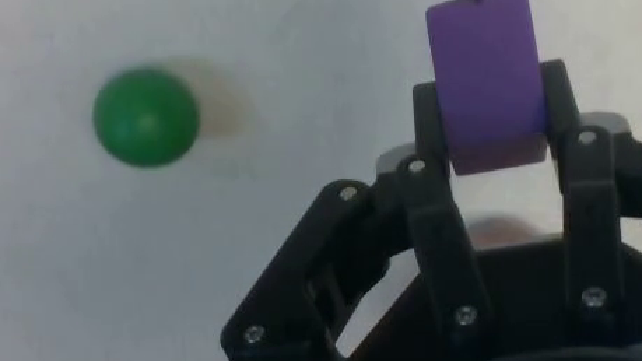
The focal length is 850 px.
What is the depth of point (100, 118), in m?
0.353
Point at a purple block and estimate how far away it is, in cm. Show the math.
Position in the image: (488, 83)
Edges: (436, 90), (538, 73)
Size in pixels = √((538 − 436)² + (90 − 73)²) = 103 px
Physical size ≈ 2.4 cm
Distance = focal length × physical size ÷ size in pixels = 850 × 2.4 ÷ 103 = 19.8 cm
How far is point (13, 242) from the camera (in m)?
0.436
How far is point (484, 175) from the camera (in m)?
0.412
